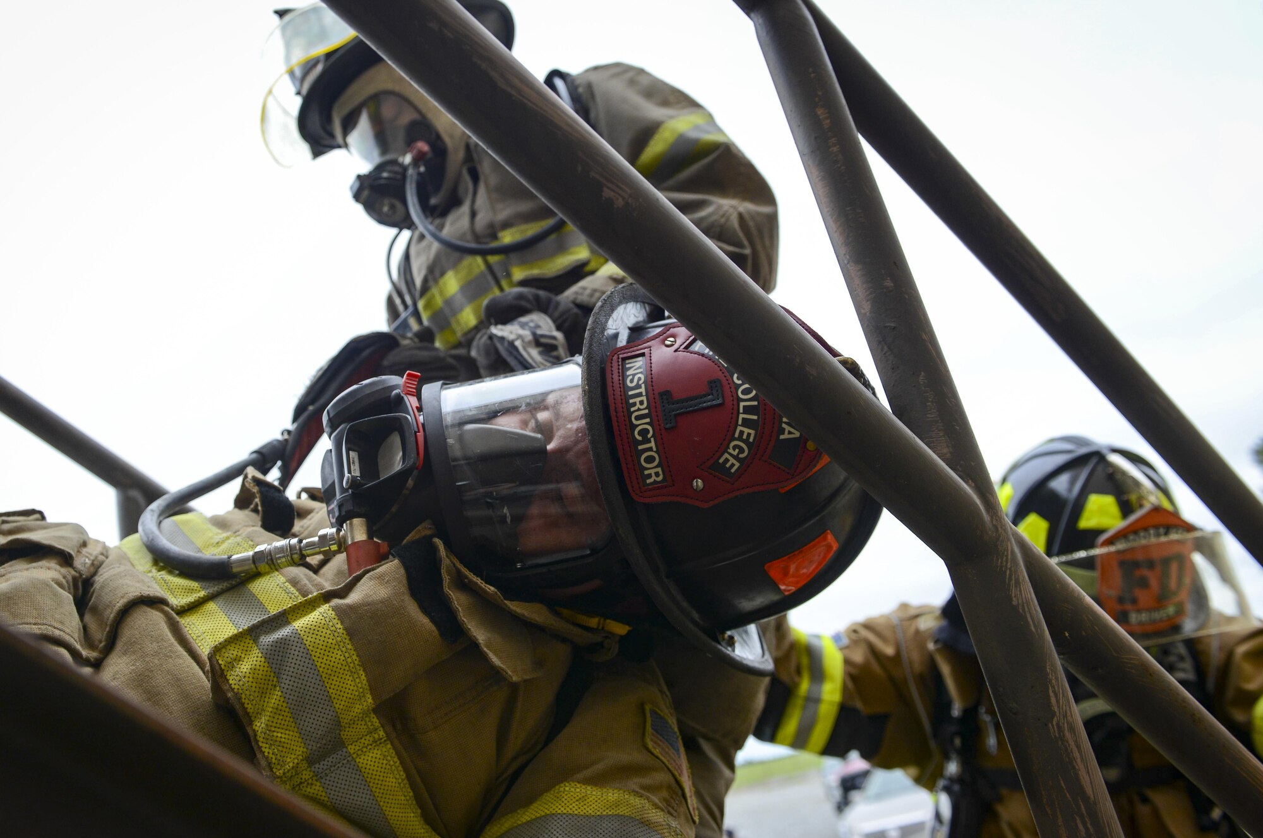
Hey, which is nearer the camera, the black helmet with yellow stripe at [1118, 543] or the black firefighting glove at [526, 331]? the black firefighting glove
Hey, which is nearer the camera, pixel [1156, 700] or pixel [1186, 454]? pixel [1156, 700]
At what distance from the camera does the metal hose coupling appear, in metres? 0.706 metres
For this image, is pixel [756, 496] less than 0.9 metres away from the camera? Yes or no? yes
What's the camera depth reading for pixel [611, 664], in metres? 0.793 metres
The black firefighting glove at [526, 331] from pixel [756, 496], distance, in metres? 0.329 metres
